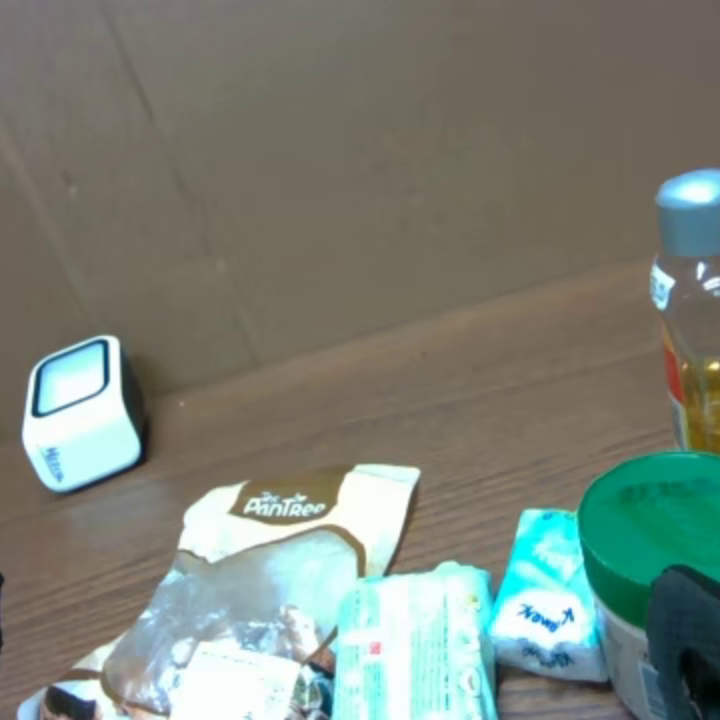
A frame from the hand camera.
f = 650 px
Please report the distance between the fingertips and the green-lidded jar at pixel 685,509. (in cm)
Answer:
17
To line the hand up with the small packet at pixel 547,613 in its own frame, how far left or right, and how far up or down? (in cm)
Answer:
8 right and 13 down
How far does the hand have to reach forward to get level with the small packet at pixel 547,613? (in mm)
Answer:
125
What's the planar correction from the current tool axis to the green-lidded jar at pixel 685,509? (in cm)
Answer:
11 right and 6 down
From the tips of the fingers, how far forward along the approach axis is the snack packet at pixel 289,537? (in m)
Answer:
0.23
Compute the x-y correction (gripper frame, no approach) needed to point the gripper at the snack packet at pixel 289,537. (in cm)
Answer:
3 left and 18 down
